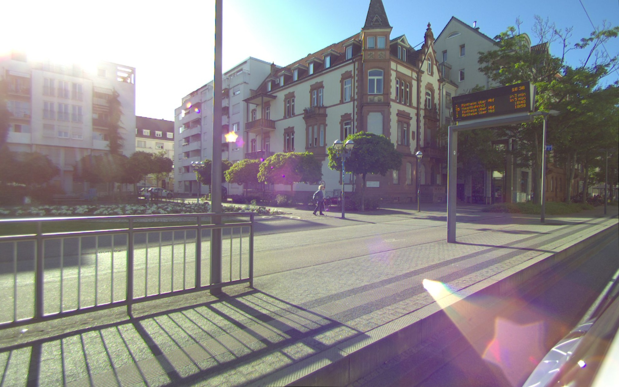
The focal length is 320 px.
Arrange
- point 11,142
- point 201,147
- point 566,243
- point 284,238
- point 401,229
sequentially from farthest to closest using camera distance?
point 201,147 → point 11,142 → point 401,229 → point 284,238 → point 566,243

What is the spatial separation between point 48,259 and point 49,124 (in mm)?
43880

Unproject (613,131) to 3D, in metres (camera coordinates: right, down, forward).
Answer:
(22.69, -4.14, 23.58)

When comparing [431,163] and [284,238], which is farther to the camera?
[431,163]

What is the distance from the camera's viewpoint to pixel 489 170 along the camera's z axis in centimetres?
3611

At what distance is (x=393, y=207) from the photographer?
76.3 feet

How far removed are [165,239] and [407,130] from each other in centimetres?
2822

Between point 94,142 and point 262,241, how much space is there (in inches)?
1771

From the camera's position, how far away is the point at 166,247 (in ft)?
26.2

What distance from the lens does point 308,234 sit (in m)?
10.1

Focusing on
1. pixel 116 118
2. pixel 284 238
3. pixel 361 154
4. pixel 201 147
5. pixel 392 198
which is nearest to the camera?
pixel 284 238

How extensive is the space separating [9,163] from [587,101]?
37505mm

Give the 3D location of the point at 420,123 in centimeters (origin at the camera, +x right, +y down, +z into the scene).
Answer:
(1199, -668, 3328)

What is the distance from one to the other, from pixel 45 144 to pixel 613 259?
52544mm

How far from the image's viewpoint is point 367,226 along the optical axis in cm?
1227

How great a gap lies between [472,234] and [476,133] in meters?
25.5

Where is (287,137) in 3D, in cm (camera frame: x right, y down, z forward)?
(-220, -616, 3933)

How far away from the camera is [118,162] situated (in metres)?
27.9

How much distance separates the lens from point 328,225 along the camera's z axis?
42.8ft

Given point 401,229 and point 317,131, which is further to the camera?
point 317,131

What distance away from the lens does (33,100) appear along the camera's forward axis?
39.2 metres

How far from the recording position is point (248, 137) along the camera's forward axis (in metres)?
47.7
